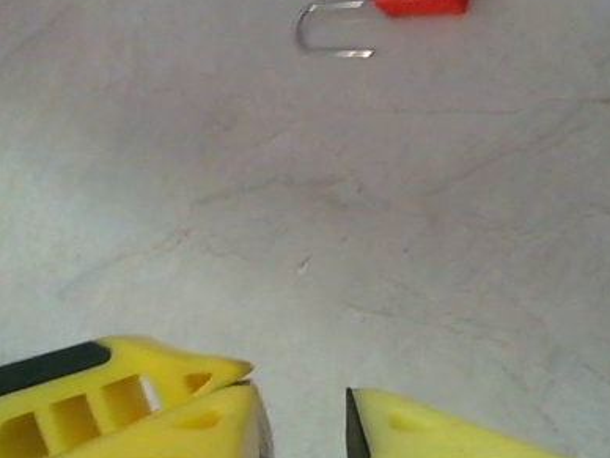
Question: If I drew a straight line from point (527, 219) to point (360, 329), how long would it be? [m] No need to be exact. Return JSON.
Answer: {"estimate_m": 0.09}

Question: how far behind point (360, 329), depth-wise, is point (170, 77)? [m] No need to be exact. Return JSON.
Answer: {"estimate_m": 0.12}

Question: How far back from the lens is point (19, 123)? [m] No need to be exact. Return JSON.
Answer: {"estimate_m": 0.52}

